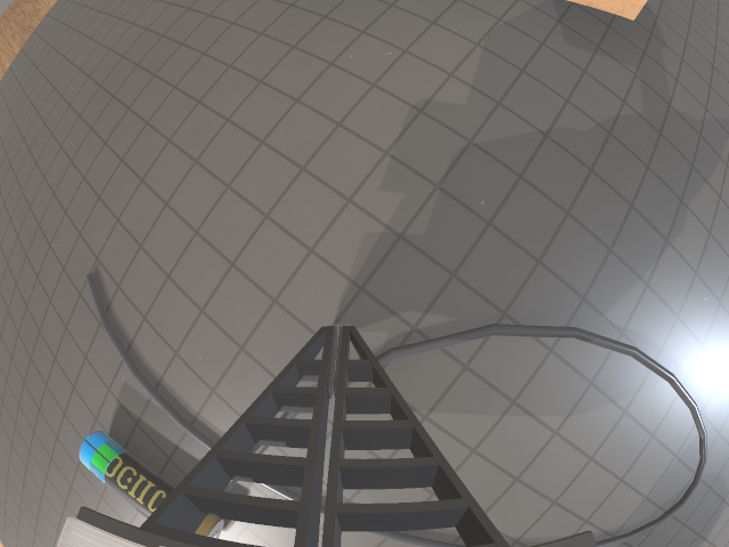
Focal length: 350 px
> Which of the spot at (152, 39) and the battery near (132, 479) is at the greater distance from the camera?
the spot at (152, 39)
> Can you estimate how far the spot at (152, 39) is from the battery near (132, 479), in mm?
about 205 millimeters
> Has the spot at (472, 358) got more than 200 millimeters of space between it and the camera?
no
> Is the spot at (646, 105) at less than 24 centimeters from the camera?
yes
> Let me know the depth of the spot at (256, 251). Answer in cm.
about 11.3 centimeters
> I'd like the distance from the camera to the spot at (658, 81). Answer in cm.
about 10.0 centimeters
